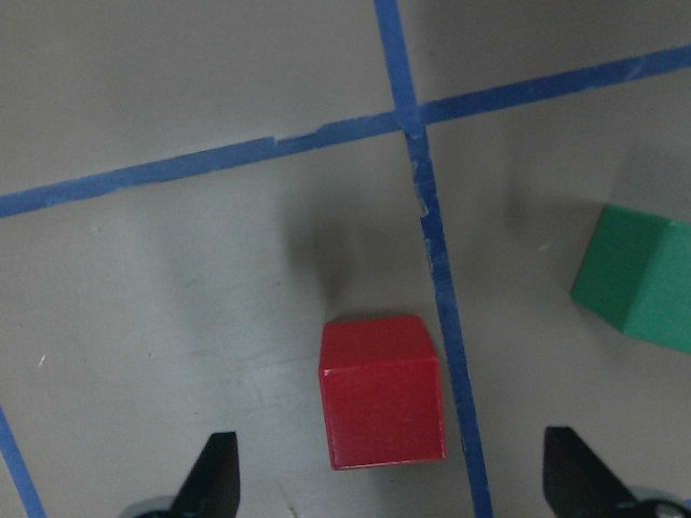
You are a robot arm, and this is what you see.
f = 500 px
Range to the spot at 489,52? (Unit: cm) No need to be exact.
22 cm.

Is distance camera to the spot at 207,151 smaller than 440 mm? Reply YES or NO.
YES.

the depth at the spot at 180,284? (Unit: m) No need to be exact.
0.24 m.

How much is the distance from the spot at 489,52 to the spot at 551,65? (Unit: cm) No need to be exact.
3 cm.

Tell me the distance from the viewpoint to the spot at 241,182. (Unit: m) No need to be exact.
0.23 m.

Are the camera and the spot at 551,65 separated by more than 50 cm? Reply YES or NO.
NO.

